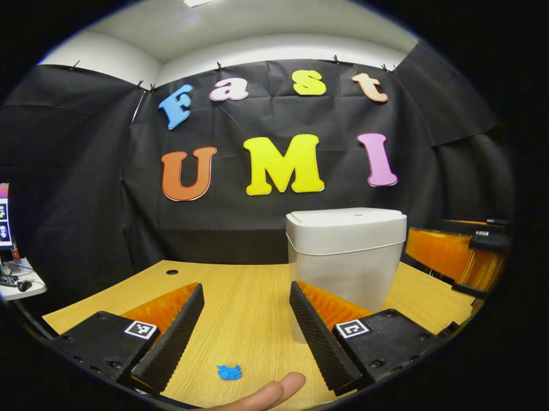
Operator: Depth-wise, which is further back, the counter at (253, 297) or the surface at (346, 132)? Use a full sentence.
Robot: Of the two, the counter at (253, 297) and the surface at (346, 132), the farther is the surface at (346, 132).
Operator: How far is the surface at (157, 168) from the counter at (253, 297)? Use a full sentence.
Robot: The direct distance between the surface at (157, 168) and the counter at (253, 297) works out to 777 mm.
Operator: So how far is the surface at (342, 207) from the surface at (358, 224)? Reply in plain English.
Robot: Straight-line distance, the surface at (342, 207) to the surface at (358, 224): 566 mm.
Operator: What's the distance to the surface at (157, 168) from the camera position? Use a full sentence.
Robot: The surface at (157, 168) sits 743 mm from the camera.
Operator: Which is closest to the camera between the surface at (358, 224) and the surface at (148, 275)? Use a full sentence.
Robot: In this photo, of the surface at (358, 224) and the surface at (148, 275), the one closer to the camera is the surface at (358, 224).
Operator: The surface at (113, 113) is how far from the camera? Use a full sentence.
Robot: Measured from the camera, the surface at (113, 113) is 578 mm away.
